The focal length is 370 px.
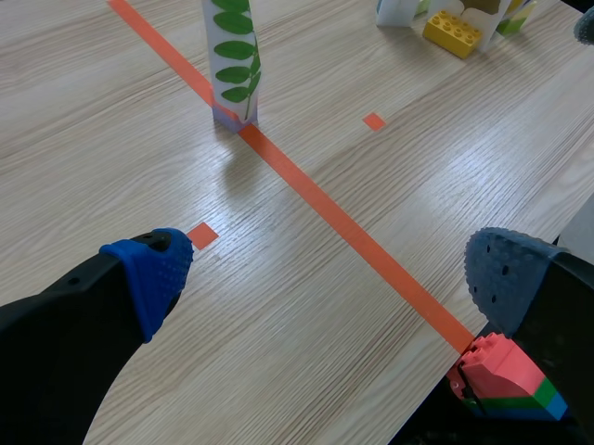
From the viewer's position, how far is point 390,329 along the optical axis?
28.2 cm

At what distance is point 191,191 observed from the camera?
0.318 metres

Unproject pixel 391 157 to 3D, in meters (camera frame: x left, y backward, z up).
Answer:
(-0.090, -0.361, 0.072)

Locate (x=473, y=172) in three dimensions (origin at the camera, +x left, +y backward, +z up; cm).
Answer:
(-17.4, -36.3, 5.7)

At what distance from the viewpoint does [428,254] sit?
0.315 meters

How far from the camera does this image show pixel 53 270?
0.903 ft

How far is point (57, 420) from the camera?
69mm

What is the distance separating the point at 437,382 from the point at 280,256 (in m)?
0.152

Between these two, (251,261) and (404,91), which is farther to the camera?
(404,91)

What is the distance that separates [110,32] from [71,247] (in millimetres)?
258

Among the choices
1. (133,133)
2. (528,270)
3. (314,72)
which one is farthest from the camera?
(314,72)

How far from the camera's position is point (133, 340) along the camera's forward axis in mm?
92

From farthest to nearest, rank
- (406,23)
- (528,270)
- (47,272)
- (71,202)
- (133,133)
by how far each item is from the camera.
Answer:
(406,23) > (133,133) > (71,202) > (47,272) > (528,270)

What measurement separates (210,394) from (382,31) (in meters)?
0.445

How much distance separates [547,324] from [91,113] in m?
0.390

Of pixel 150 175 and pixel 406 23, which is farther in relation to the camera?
pixel 406 23

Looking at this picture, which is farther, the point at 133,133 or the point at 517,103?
the point at 517,103

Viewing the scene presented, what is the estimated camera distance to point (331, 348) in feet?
0.889

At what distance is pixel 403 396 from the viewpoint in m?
0.261

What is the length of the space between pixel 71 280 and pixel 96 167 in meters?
0.282

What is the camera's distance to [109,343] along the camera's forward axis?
3.26 inches

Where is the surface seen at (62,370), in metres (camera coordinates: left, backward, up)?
(0.046, -0.070, -0.027)

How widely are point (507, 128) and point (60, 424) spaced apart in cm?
45.2
